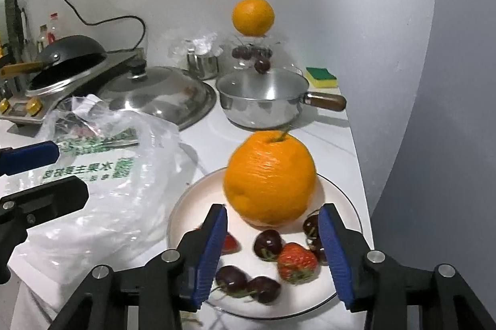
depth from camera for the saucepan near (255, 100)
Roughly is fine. 38 cm
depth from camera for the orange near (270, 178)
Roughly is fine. 21 cm
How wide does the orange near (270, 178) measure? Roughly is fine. 8 cm
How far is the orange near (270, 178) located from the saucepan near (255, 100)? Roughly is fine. 20 cm
